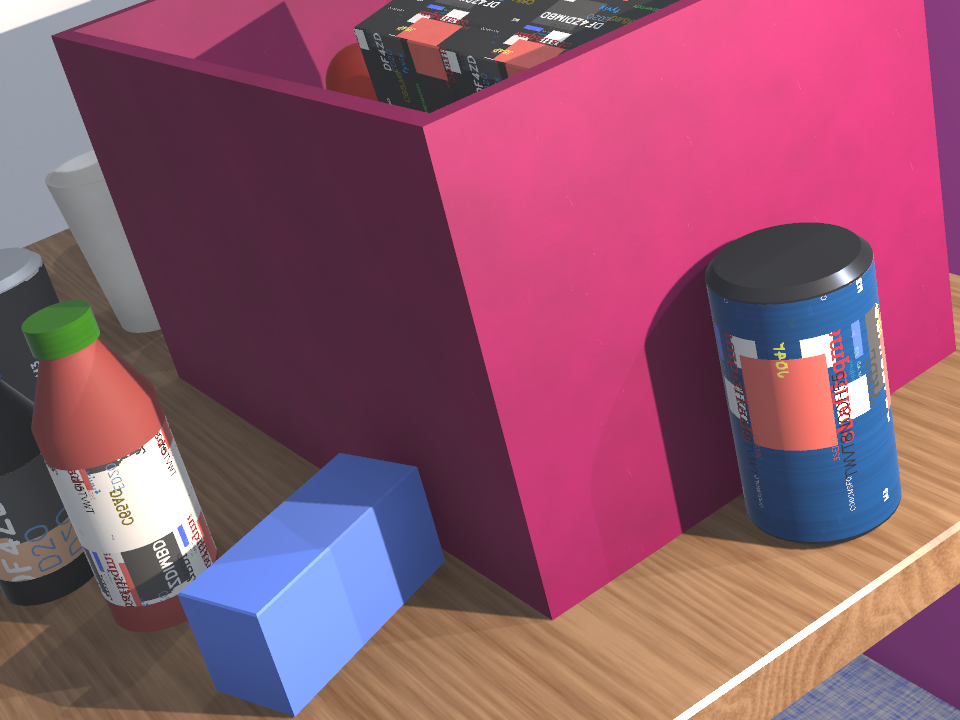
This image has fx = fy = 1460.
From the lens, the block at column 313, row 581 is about five hundred ninety-one millimetres away.
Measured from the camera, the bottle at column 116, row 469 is six hundred twenty-nine millimetres away.
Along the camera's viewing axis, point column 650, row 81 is five hundred sixty-two millimetres out.
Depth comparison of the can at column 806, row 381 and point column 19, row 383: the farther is point column 19, row 383.
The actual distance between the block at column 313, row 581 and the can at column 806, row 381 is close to two hundred twelve millimetres.
